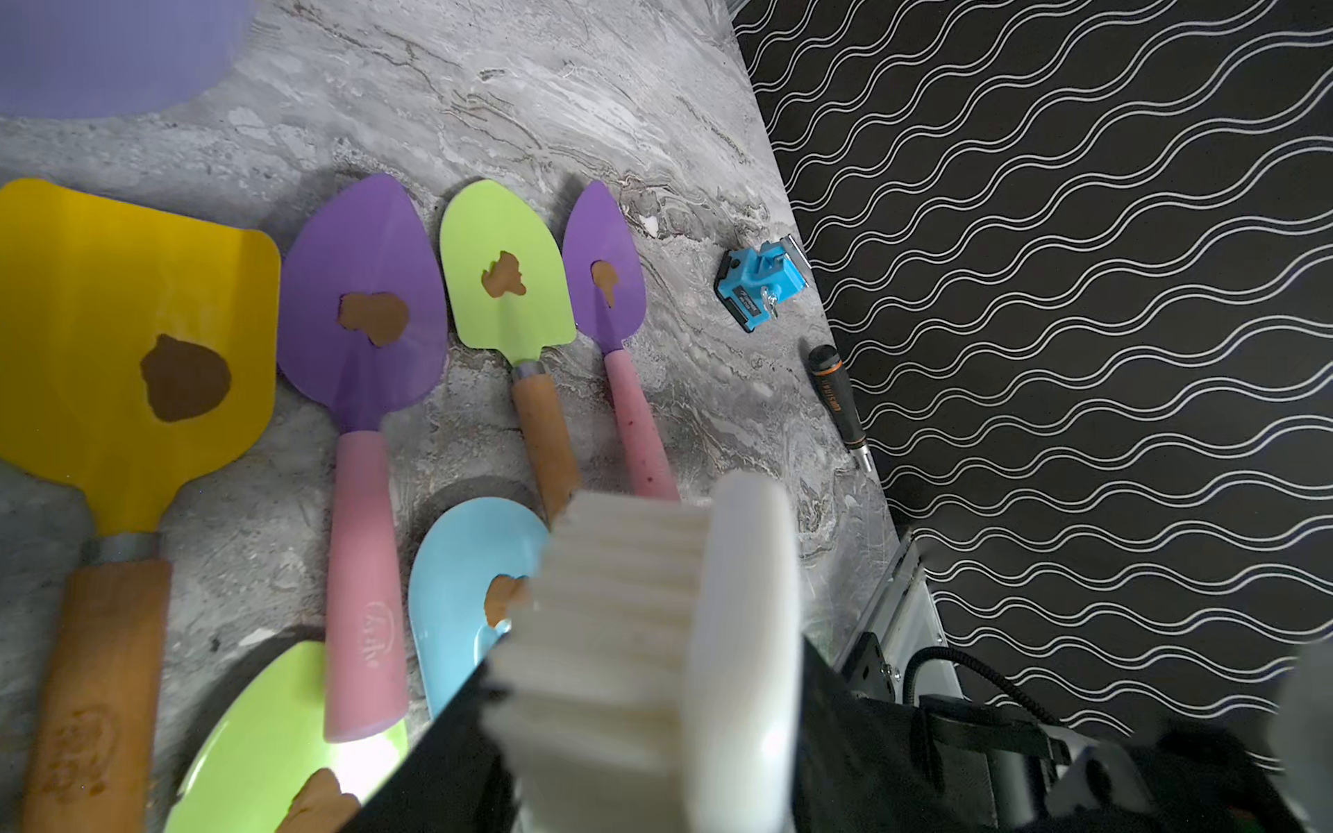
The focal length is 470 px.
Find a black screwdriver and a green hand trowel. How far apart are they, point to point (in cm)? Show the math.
Black screwdriver: pixel (826, 362), depth ~ 51.5 cm
Green hand trowel: pixel (266, 750), depth ~ 15.7 cm
Offset across the image ~ 35.2 cm
Depth offset = 51.5 - 15.7 = 35.8 cm
Straight-line distance = sqrt(offset across the image**2 + depth offset**2) = sqrt(35.2**2 + 35.8**2) = 50.2 cm
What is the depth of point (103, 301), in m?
0.151
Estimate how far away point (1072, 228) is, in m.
0.461
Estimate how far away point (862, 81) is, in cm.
55.8
